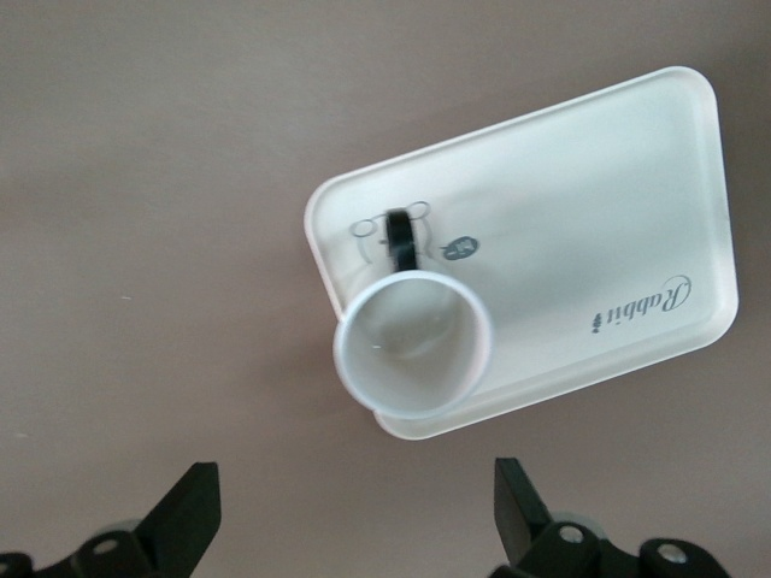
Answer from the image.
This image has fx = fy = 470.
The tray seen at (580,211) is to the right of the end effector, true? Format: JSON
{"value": true}

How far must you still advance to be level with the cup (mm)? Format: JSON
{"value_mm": 207}

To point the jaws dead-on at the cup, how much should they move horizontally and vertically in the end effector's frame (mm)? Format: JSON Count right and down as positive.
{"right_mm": 29, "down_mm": -11}

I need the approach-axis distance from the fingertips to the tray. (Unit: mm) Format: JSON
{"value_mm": 198}

